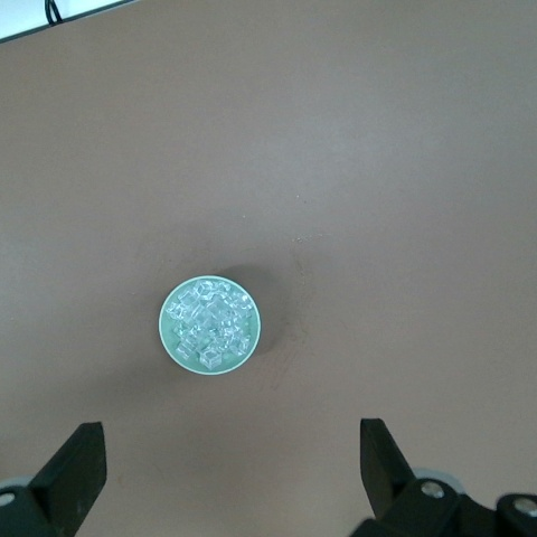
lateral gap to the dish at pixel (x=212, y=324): 5 cm to the left
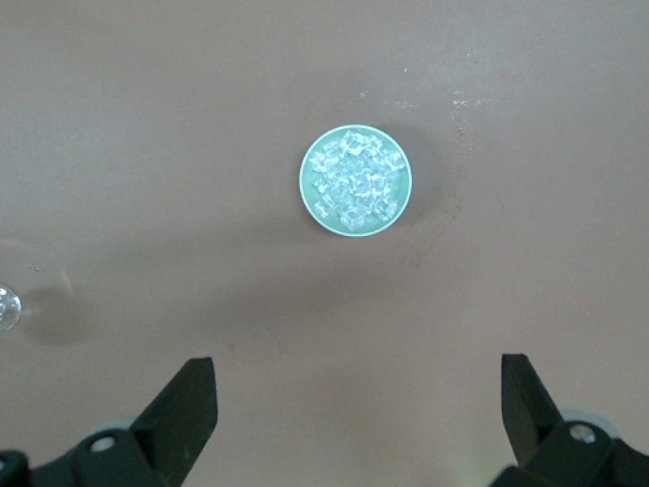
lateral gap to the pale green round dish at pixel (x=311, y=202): 8 cm to the left
